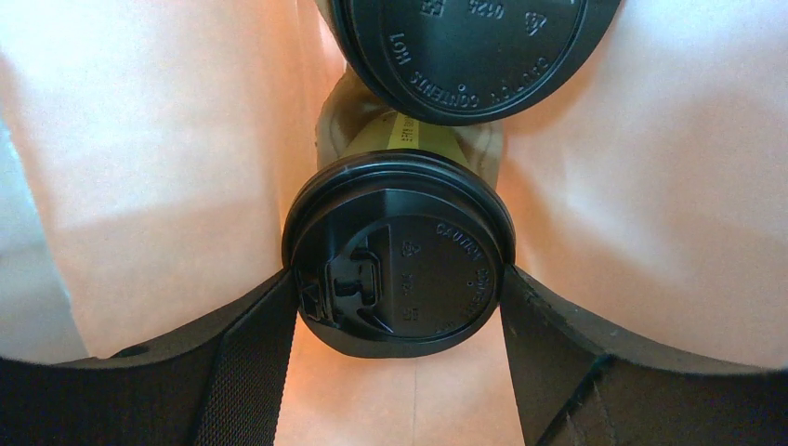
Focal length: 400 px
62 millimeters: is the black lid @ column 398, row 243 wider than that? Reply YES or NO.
YES
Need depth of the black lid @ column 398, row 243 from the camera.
Around 14 centimeters
